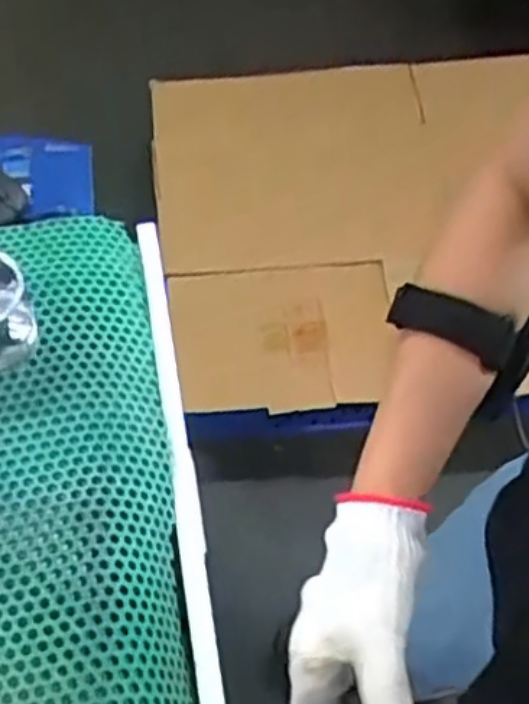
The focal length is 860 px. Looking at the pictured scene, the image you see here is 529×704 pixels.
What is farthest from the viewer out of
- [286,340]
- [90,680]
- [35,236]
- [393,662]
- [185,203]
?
[185,203]

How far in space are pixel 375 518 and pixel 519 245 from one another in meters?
0.159

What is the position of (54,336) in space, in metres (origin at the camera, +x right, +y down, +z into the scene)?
(-0.184, -0.014, 0.750)

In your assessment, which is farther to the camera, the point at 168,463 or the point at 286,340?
the point at 286,340

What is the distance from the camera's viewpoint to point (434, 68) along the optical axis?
6.253ft

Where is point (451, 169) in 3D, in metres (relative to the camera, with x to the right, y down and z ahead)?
(0.413, -0.398, 2.041)

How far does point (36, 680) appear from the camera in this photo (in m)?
0.563

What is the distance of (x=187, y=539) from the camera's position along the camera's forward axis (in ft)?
2.371

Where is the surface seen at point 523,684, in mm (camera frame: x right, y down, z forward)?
(147, 188, 479)

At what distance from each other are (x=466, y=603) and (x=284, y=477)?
0.780m

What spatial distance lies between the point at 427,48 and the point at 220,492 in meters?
1.108

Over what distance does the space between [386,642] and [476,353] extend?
0.162m

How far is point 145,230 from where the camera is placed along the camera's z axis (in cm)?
87.1

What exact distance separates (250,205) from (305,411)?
1.962 ft

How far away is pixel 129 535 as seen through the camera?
2.131ft

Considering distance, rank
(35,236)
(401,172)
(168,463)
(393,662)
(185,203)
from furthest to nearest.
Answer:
(401,172) > (185,203) > (35,236) > (168,463) > (393,662)

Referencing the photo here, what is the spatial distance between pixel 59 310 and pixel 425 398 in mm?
401

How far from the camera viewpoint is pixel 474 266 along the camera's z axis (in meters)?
0.474

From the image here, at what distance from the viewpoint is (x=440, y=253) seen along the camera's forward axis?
1.576 ft

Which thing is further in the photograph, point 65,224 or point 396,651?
point 65,224

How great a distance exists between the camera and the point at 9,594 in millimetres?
601

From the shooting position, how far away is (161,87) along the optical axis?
67.16 inches

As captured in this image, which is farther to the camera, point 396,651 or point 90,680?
point 90,680
